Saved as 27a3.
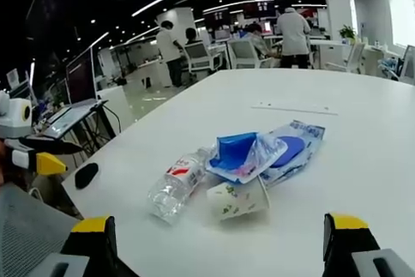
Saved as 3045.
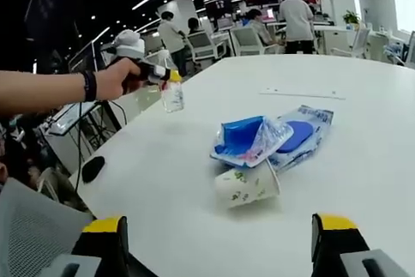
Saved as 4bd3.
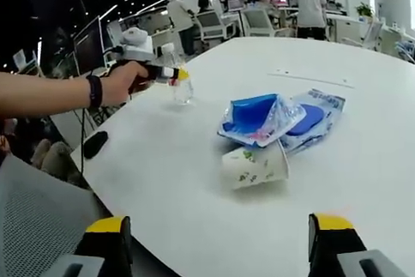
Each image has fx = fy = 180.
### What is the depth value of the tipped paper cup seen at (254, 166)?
Roughly 22.7 centimeters from the viewpoint.

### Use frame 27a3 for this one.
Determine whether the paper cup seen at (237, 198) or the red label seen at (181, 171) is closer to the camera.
The paper cup is closer to the camera.

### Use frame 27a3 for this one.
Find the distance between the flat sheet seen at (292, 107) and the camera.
Estimated at 54.6 centimeters.

